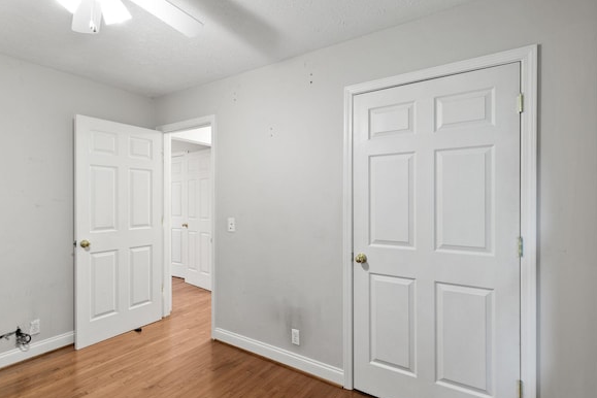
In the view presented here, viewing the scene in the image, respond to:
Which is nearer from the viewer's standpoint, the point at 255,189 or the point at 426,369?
the point at 426,369

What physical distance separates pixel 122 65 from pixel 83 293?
199 cm

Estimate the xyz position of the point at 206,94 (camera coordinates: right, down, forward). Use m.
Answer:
(-0.89, -1.01, 3.02)

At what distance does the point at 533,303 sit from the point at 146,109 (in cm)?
370

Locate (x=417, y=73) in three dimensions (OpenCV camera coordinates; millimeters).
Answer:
(725, -768, 1972)

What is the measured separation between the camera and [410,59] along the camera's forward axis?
202cm

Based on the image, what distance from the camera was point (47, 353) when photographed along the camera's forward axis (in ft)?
8.49

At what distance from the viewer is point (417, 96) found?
1969 millimetres

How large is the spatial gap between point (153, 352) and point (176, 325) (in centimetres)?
59

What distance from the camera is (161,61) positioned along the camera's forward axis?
2532mm

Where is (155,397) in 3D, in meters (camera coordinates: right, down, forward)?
(-0.95, 1.31, 2.03)

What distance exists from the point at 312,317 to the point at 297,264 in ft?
1.33

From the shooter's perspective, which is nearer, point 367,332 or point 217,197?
point 367,332

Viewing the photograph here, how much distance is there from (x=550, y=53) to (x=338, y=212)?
143 cm

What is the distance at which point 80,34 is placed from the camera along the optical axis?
6.91 feet

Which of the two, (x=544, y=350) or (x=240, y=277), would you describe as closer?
(x=544, y=350)

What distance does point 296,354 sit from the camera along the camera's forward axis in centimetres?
244

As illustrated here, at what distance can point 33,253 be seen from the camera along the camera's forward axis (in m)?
2.55

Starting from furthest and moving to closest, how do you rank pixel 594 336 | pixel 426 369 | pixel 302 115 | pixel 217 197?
pixel 217 197, pixel 302 115, pixel 426 369, pixel 594 336

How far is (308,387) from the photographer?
2201 mm

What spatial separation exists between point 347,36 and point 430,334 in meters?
2.00

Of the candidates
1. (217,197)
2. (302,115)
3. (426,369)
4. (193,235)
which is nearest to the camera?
(426,369)

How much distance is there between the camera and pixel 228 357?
260 centimetres
